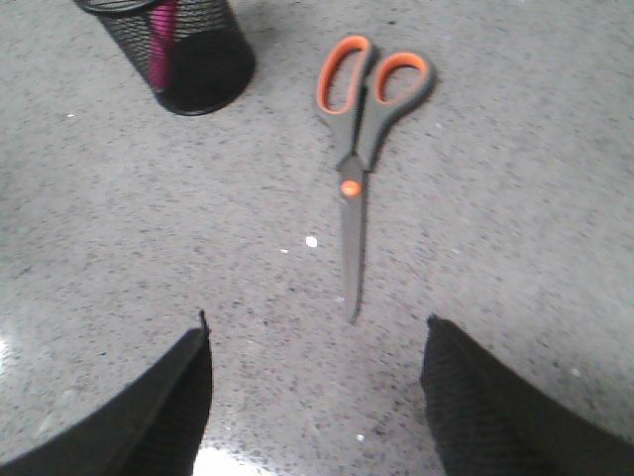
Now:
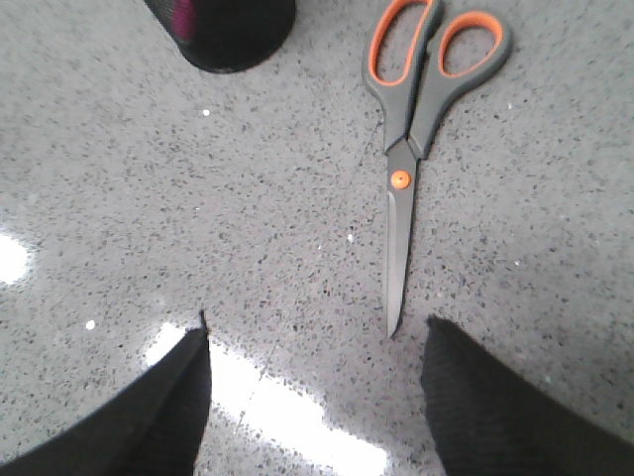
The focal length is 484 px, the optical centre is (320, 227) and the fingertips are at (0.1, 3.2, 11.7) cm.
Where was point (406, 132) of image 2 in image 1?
[352, 150]
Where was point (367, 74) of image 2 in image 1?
[317, 108]
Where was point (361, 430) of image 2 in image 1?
[328, 409]
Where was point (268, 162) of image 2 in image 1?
[236, 184]
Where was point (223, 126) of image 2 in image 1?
[195, 158]
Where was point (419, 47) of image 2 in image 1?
[359, 81]
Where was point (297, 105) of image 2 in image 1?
[259, 136]
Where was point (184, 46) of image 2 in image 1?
[160, 94]
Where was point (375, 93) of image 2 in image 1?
[325, 122]
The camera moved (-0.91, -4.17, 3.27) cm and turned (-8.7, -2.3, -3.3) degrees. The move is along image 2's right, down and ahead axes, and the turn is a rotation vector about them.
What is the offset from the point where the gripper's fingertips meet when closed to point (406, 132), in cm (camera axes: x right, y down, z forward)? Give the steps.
Match in image 1: (352, 150)
Lens distortion: small
With the camera's turn undone = (352, 150) rotated by (8.7, 2.3, 3.3) degrees = (380, 74)
Parallax in y = 74 - 132 = -58 px
Pixels from centre = 74 - 227 = -153 px
Depth = (focal length * move down - pixels from centre * move ahead) / parallax = (484 * (-4.17) - (-153) * 3.27) / (-58) = (-2018.28 - (-500.31)) / (-58) = -1517.97 / (-58) = 26.2 cm
Right of the camera = (x - centre x) * depth / focal length = (406 - 320) * 26.2 / 484 = 4.7 cm
Down from the camera = (y - centre y) * depth / focal length = (132 - 227) * 26.2 / 484 = -5.1 cm
From the fingertips = (right, down, depth) - fingertips = (4.7, -5.1, 26.2) - (0.1, 3.2, 11.7) = (4.6, -8.3, 14.5) cm
If I closed now, would that point be between the fingertips? no
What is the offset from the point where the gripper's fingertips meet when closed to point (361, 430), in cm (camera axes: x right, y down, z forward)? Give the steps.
Match in image 1: (328, 409)
Lens distortion: small
With the camera's turn undone = (328, 409) rotated by (8.7, 2.3, 3.3) degrees = (339, 330)
Parallax in y = 330 - 430 = -100 px
Pixels from centre = 330 - 227 = 103 px
Depth = (focal length * move down - pixels from centre * move ahead) / parallax = (484 * (-4.17) - 103 * 3.27) / (-100) = (-2018.28 - 336.81) / (-100) = -2355.09 / (-100) = 23.6 cm
Right of the camera = (x - centre x) * depth / focal length = (361 - 320) * 23.6 / 484 = 2.0 cm
Down from the camera = (y - centre y) * depth / focal length = (430 - 227) * 23.6 / 484 = 9.9 cm
From the fingertips = (right, down, depth) - fingertips = (2.0, 9.9, 23.6) - (0.1, 3.2, 11.7) = (1.9, 6.7, 11.9) cm
If I closed now, would that point be between the fingertips? no
